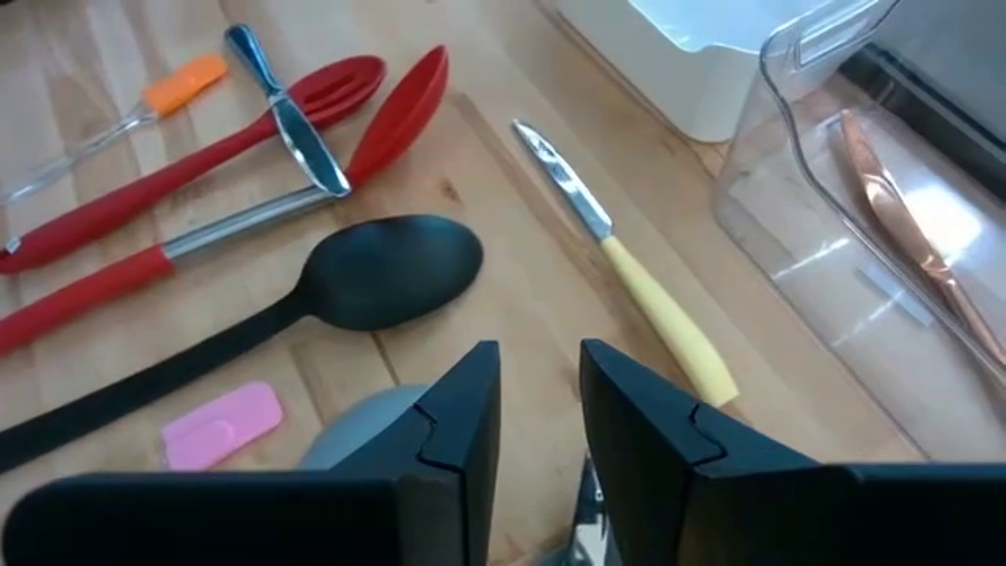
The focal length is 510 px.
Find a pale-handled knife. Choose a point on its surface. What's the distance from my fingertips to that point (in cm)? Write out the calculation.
Where the fingertips would meet: pixel (549, 368), depth ≈ 10.9 cm
Pale-handled knife: pixel (697, 354), depth ≈ 26.1 cm
Ahead = object depth - fingertip depth = 26.1 - 10.9 = 15.2 cm
Right of the fingertips ≈ 9.0 cm
Down from the fingertips ≈ 1.9 cm
Total distance = √(ahead² + right² + down²) = √(15.2² + 9.0² + 1.9²) = 17.8 cm
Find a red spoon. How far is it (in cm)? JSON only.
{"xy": [334, 91], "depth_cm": 35.8}
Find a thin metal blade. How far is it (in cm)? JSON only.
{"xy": [554, 164], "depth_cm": 32.7}
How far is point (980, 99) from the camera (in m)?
0.31
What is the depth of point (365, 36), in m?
0.39
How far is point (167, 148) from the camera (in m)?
0.35
